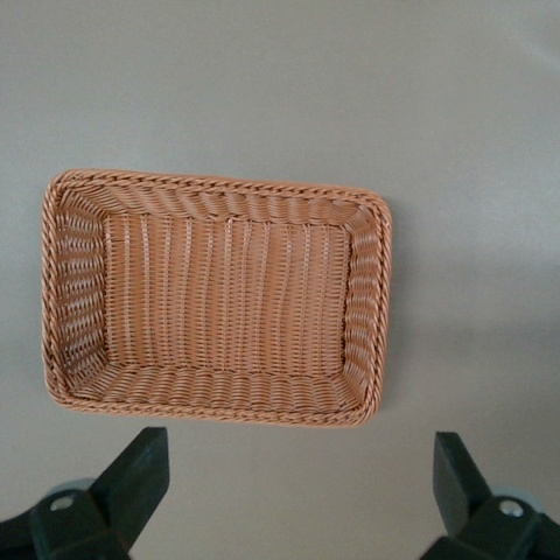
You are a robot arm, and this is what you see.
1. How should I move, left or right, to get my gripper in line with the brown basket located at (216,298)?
left
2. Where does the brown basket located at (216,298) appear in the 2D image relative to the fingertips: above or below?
above
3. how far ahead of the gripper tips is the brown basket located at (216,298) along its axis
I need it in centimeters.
35.0 cm
